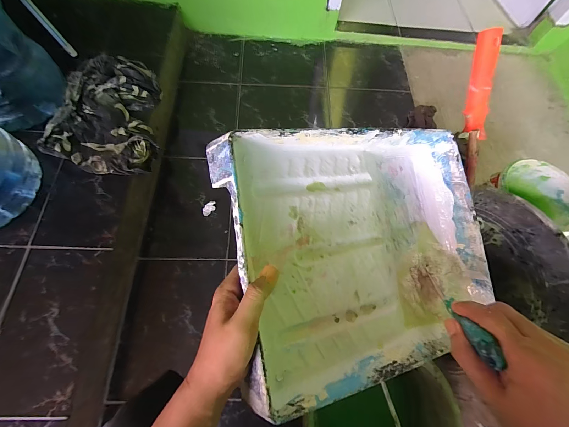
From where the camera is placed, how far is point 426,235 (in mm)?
422

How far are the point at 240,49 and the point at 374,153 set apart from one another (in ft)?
2.535

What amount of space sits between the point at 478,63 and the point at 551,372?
425 mm

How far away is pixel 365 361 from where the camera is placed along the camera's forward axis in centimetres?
31.1

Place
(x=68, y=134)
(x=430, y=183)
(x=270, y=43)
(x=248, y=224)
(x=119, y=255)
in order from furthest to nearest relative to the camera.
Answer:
(x=270, y=43)
(x=68, y=134)
(x=119, y=255)
(x=430, y=183)
(x=248, y=224)

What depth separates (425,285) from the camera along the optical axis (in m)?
0.393

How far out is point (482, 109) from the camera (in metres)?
0.416

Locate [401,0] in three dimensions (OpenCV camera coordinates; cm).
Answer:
(47.0, -85.5, 103.9)

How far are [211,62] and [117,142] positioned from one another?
0.450 m

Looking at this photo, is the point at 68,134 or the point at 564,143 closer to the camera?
the point at 68,134

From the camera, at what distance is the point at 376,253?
35.9 cm

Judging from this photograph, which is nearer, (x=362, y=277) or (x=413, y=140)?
(x=362, y=277)

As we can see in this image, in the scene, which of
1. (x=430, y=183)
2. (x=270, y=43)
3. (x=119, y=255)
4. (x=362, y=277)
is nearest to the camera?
(x=362, y=277)

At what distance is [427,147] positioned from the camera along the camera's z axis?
414mm

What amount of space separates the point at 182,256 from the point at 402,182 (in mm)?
550

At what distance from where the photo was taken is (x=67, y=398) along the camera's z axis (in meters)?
0.462

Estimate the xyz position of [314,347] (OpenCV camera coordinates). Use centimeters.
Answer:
(3.4, 15.5, 30.1)

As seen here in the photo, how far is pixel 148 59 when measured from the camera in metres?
0.807

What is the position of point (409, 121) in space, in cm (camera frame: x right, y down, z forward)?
(41.3, -30.2, 85.4)

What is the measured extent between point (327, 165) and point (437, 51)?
36.85 inches

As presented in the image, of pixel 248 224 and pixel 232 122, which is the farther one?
pixel 232 122

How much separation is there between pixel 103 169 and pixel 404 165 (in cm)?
66.9

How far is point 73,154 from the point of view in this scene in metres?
0.613
